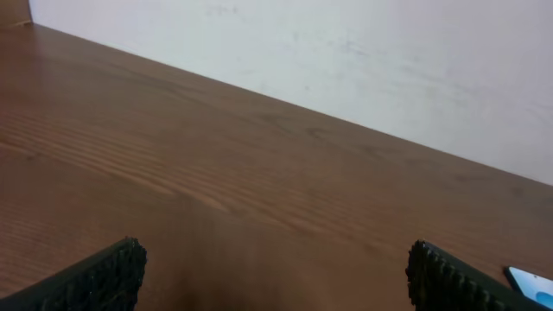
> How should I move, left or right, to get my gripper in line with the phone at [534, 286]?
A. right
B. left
A
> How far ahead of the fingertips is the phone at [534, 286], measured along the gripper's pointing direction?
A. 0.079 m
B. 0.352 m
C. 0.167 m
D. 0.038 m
C
